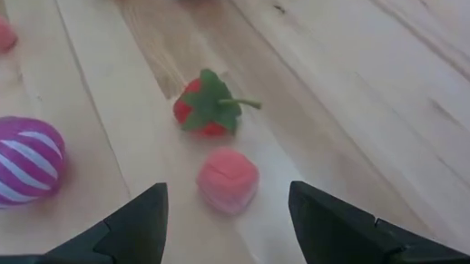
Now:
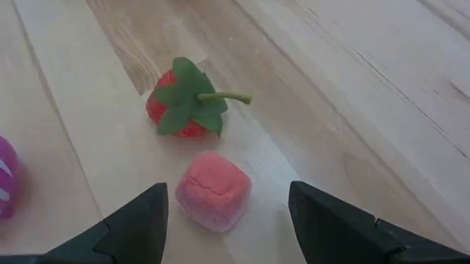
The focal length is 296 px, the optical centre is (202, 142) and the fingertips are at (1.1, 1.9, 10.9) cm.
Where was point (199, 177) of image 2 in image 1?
[217, 165]
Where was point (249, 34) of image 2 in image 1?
[262, 53]
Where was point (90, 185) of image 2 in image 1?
[122, 170]
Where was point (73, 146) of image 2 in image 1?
[108, 139]
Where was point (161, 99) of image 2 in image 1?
[186, 103]
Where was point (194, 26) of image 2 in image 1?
[216, 44]
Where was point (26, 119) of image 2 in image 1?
[70, 114]
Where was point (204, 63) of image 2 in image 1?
[224, 74]
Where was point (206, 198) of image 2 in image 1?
[222, 182]
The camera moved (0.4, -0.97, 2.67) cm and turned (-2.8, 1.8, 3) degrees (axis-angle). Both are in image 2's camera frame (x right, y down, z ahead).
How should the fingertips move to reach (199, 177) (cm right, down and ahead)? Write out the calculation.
Same point in image 1: (217, 165)
Lens distortion: small
Without the rotation = (217, 165) rotated by (2.8, -1.8, -3) degrees = (208, 150)
Disparity in y = 150 − 177 = -27 px
Pixels from centre = 150 − 142 = 8 px
Depth = (focal length × move down − pixels from centre × move ahead) ÷ disparity = (296 × (-0.97) − 8 × 2.67) ÷ (-27) = (-287.12 − 21.36) ÷ (-27) = -308.48 ÷ (-27) = 11.4 cm
Right of the camera = (x − centre x) × depth ÷ focal length = (199 − 202) × 11.4 ÷ 296 = -0.1 cm
Down from the camera = (y − centre y) × depth ÷ focal length = (177 − 142) × 11.4 ÷ 296 = 1.3 cm
Offset = (right, down, depth) − fingertips = (-0.1, 1.3, 11.4) − (1.1, 1.9, 10.9) = (-1.2, -0.6, 0.5) cm
Between the fingers? maybe
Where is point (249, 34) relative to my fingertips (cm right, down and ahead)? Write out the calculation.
Same point in image 1: (262, 53)
Lens distortion: small
Without the rotation = (262, 53) rotated by (2.8, -1.8, -3) degrees = (248, 35)
Disparity in x = 248 − 249 = -1 px, too small to triangulate
Estimated depth ≈ 16.7 cm
Right of the camera = (x − centre x) × depth ÷ focal length = (249 − 202) × 16.7 ÷ 296 = 2.7 cm
Down from the camera = (y − centre y) × depth ÷ focal length = (34 − 142) × 16.7 ÷ 296 = -6.1 cm
Offset = (right, down, depth) − fingertips = (2.7, -6.1, 16.7) − (1.1, 1.9, 10.9) = (1.6, -8.0, 5.8) cm
Between the fingers? no
